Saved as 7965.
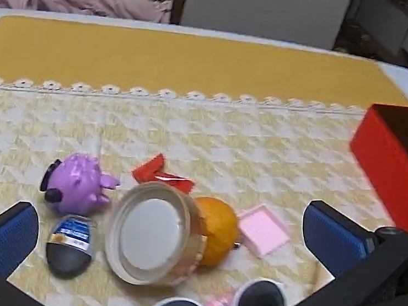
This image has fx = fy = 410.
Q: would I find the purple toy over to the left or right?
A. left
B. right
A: A
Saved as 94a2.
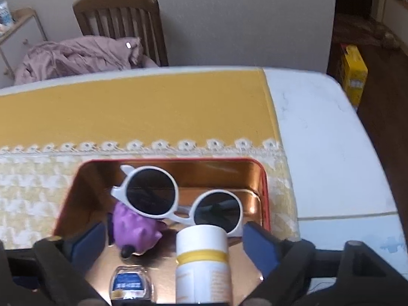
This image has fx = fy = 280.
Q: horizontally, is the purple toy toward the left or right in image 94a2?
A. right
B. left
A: B
